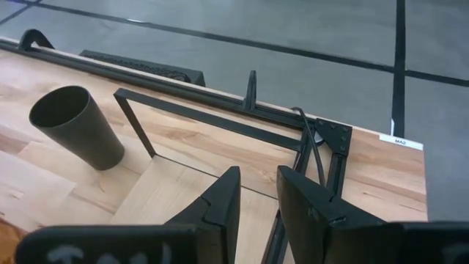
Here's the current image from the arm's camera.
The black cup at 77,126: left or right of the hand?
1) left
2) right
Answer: 1
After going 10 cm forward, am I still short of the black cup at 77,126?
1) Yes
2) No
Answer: 1
